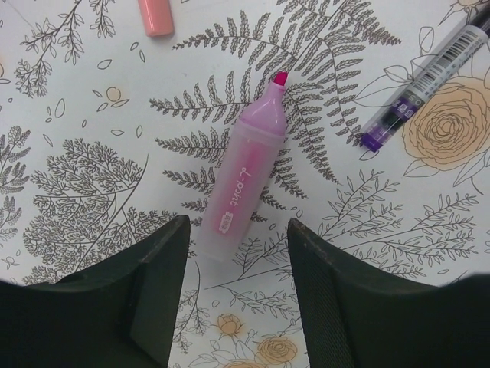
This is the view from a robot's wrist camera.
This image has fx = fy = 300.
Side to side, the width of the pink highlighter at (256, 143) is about 2.4 centimeters.
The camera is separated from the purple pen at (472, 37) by 11.4 centimeters.
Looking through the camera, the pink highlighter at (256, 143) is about 13.4 centimeters away.
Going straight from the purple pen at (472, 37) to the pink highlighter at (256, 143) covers 9.2 centimeters.
